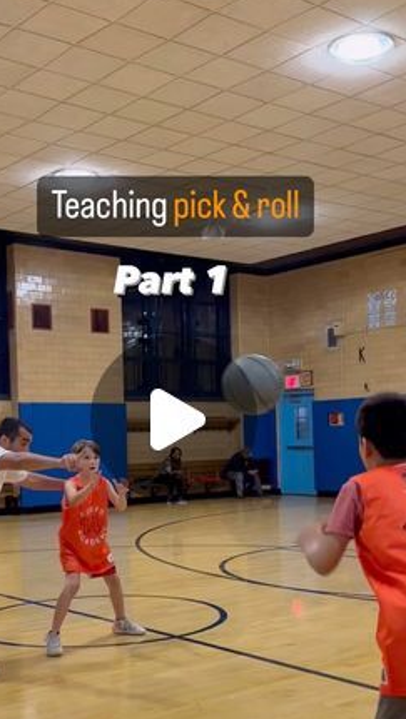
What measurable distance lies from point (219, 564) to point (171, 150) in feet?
17.1

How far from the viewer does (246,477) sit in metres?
18.4

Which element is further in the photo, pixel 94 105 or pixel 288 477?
pixel 288 477

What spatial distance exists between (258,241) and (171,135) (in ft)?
18.4

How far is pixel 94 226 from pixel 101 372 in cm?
293

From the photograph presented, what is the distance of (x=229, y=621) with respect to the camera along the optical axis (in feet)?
19.8

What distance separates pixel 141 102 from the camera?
9578 millimetres

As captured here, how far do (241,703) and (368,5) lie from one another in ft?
19.5

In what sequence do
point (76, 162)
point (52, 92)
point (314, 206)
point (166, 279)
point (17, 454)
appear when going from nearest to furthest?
point (17, 454)
point (52, 92)
point (76, 162)
point (314, 206)
point (166, 279)

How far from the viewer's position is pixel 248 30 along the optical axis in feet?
26.4

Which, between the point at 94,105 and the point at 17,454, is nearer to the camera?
the point at 17,454

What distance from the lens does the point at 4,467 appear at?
15.6 feet

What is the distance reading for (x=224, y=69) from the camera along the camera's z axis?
8.84 meters

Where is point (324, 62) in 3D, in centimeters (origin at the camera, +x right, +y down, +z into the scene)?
(117, -286, 883)

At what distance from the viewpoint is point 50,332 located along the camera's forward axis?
1596 centimetres

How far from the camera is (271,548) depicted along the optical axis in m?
10.0

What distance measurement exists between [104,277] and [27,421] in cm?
320

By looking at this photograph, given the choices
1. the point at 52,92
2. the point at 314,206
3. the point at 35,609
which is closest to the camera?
the point at 35,609

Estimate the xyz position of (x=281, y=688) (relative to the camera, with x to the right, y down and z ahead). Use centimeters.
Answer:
(40, 167, 441)

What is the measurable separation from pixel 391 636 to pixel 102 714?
2218mm

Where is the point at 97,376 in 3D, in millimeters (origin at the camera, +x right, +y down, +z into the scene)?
(-1961, 314, 16476)

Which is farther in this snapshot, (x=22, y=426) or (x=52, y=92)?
(x=52, y=92)

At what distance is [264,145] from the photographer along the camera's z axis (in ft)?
36.5
